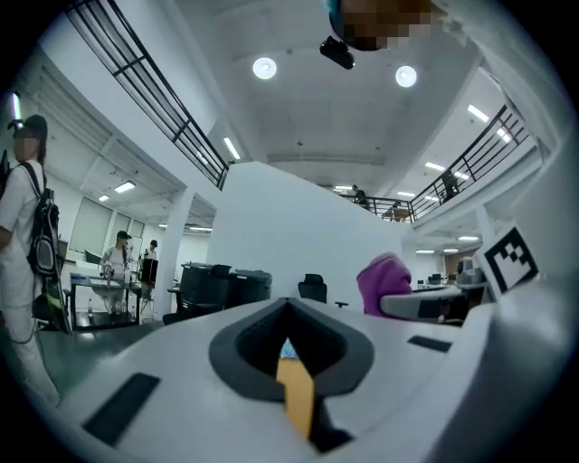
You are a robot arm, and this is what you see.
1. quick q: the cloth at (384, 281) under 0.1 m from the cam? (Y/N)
N
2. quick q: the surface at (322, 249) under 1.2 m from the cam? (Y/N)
N
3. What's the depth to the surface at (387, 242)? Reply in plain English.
The range from the camera to the surface at (387, 242) is 2.36 m.
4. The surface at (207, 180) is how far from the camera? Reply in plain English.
The surface at (207, 180) sits 2.56 m from the camera.
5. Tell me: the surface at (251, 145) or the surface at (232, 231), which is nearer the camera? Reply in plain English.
Of the surface at (251, 145) and the surface at (232, 231), the lower depth value goes to the surface at (232, 231).
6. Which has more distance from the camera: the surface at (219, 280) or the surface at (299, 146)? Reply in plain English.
Ranking the surface at (299, 146) and the surface at (219, 280) by depth, the farther comes out as the surface at (299, 146).
